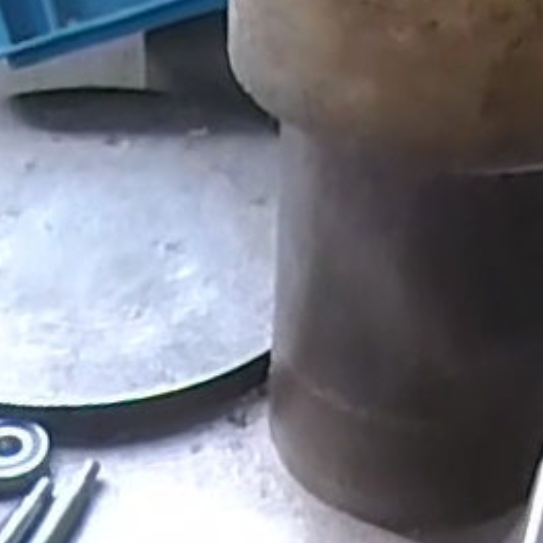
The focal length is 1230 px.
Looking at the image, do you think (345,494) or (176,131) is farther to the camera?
(176,131)

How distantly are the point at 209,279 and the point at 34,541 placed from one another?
0.550 feet

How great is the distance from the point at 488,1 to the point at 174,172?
0.333m

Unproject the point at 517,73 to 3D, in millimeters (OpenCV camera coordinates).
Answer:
(75, -60, 382)

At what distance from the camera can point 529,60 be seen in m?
0.380

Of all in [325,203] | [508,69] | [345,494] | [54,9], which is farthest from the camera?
[54,9]

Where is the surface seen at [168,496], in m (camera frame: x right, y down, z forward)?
(-0.045, 0.098, 0.531)

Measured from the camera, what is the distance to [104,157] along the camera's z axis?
69.3 centimetres

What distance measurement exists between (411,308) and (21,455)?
7.62 inches

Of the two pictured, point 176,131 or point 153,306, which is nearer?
point 153,306

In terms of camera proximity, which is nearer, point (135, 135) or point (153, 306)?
point (153, 306)

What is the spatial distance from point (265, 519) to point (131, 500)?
0.059 metres

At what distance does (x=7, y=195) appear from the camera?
662 mm

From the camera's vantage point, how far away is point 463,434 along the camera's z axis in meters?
0.481

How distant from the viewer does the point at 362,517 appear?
0.518 m

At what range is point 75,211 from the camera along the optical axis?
2.132 ft

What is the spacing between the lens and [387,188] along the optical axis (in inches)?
16.50

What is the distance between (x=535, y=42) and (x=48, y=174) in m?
0.362

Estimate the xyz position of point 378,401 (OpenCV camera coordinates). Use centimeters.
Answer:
(4.2, 5.0, 47.5)

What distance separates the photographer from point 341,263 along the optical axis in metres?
0.452

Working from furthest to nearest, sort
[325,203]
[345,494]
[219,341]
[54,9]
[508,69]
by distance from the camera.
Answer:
[54,9]
[219,341]
[345,494]
[325,203]
[508,69]

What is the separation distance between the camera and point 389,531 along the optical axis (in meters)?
0.512

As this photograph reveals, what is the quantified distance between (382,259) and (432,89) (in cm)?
7.6
